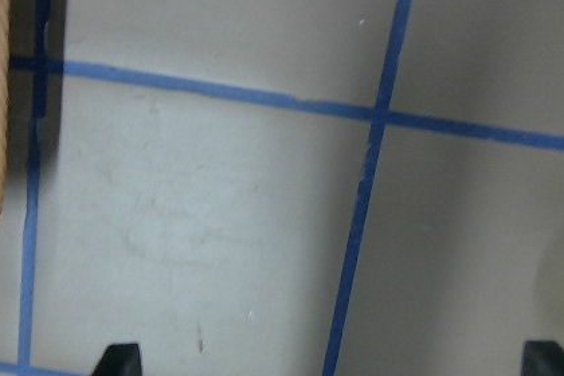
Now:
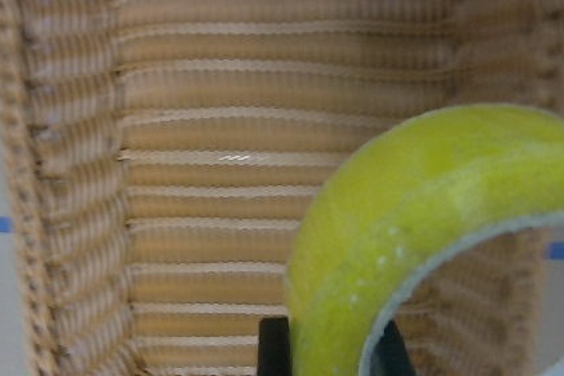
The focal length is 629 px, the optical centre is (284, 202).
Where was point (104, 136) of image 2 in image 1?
out of view
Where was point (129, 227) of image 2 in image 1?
out of view
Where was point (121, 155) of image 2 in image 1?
out of view
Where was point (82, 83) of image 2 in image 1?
out of view
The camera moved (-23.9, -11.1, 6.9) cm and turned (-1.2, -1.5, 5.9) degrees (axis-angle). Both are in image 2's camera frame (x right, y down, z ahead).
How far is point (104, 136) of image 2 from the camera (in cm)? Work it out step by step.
In image 1: out of view, so can't triangulate
Depth ≈ 32.6 cm
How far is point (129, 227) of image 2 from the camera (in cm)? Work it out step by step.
In image 1: out of view, so can't triangulate
Depth ≈ 35.7 cm
